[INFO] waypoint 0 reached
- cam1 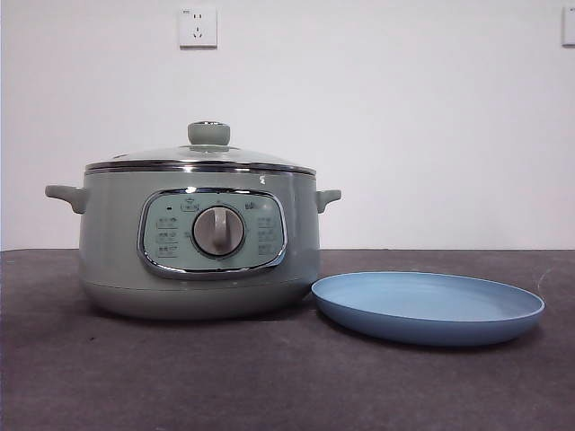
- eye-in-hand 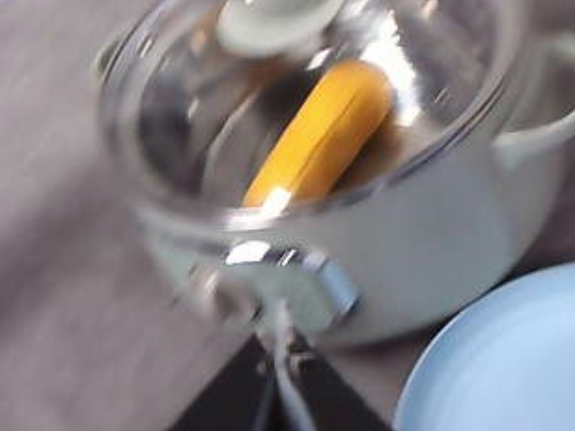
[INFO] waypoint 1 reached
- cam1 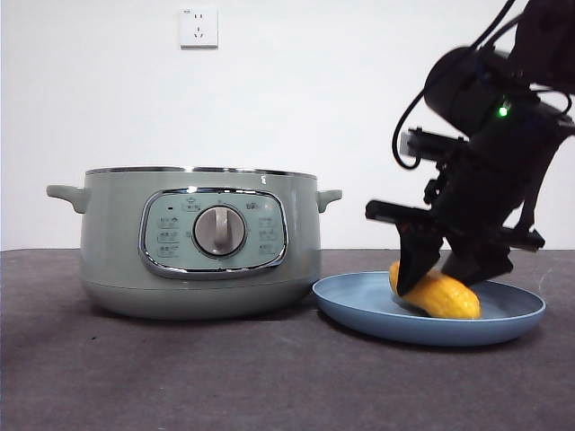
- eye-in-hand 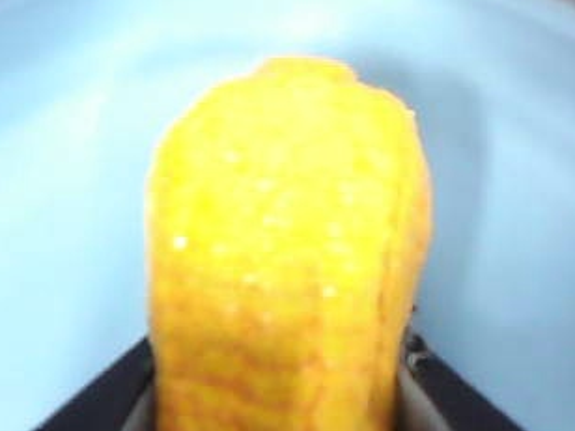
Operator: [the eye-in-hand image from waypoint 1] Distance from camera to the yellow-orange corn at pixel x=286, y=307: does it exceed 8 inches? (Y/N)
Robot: N
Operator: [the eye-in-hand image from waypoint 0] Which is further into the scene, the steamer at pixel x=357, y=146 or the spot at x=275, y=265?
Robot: The steamer at pixel x=357, y=146
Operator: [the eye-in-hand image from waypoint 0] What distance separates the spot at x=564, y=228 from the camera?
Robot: About 19.0 inches
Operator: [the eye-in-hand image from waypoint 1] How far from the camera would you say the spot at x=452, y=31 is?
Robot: About 5.6 inches
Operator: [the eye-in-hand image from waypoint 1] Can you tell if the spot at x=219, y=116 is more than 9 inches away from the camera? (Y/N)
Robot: N
